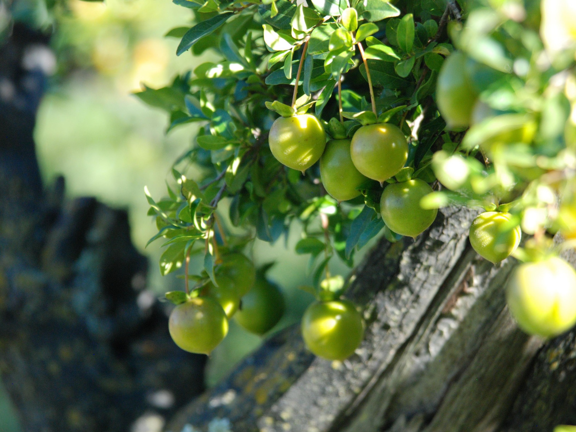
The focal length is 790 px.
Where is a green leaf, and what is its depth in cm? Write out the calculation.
Location: (202, 31)
Opposite edges: (177, 48), (231, 12)
Size in pixels = sqrt((231 - 177)^2 + (48 - 12)^2) = 65 px
Actual size: about 2.6 cm
Depth = focal length * actual size / size in pixels = 790 * 2.6 / 65 = 31.6 cm
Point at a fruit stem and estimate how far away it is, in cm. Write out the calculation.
Location: (368, 78)
Opposite edges: (360, 42), (376, 115)
Size in pixels = sqrt((376 - 360)^2 + (115 - 42)^2) = 75 px
Actual size: about 2.6 cm
Depth = focal length * actual size / size in pixels = 790 * 2.6 / 75 = 27.4 cm
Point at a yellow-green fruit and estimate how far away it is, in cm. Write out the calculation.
Location: (545, 296)
Opposite edges: (526, 263), (566, 330)
Size in pixels = sqrt((566 - 526)^2 + (330 - 263)^2) = 78 px
Actual size: about 2.1 cm
Depth = focal length * actual size / size in pixels = 790 * 2.1 / 78 = 21.3 cm
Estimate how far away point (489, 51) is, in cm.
20.0
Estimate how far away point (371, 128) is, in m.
0.269
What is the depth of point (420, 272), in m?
0.365
